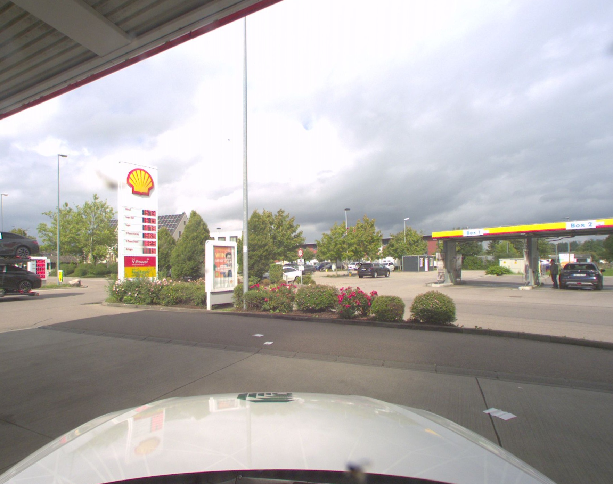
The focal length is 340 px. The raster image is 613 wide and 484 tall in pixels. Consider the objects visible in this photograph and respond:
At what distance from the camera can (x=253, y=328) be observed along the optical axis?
8.46 meters

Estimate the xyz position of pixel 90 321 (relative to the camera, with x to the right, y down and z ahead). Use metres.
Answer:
(-6.77, 2.44, 9.60)

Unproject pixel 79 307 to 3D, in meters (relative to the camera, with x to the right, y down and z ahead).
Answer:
(-10.23, 2.88, 13.77)

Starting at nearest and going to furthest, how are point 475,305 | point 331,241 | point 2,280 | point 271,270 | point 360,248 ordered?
point 475,305 < point 2,280 < point 271,270 < point 331,241 < point 360,248

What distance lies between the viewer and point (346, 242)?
141 ft

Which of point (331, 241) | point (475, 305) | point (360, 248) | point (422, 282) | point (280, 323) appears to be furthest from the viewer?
point (360, 248)

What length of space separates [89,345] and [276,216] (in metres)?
27.2

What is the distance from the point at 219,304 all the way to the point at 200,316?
3409 mm

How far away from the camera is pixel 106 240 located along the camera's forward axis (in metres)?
58.4

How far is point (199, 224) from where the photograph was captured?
32.8m

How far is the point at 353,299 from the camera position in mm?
9516

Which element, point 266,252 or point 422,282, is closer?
point 266,252

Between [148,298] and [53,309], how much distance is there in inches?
162

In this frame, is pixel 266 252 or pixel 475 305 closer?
pixel 475 305

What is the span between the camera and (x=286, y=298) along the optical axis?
1081 centimetres

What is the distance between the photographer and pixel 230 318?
404 inches

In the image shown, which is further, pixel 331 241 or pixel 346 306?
pixel 331 241

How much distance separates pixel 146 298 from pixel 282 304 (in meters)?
6.55

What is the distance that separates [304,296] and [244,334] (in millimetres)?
3110

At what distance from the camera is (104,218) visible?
194ft

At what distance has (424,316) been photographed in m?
8.63

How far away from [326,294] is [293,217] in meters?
22.0

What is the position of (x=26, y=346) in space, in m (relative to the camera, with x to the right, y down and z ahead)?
(-6.02, 2.20, 6.36)
